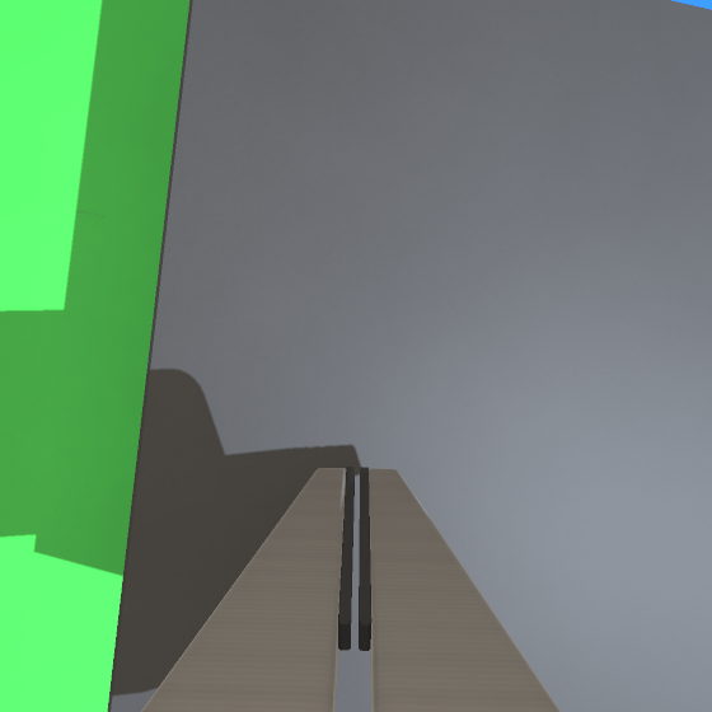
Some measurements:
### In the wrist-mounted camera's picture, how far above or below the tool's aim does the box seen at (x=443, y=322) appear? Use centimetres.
2.3 up

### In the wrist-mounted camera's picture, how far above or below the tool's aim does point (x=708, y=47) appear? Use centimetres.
7.6 up

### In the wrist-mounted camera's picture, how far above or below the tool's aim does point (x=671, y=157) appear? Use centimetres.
5.3 up

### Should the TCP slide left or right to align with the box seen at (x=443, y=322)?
right

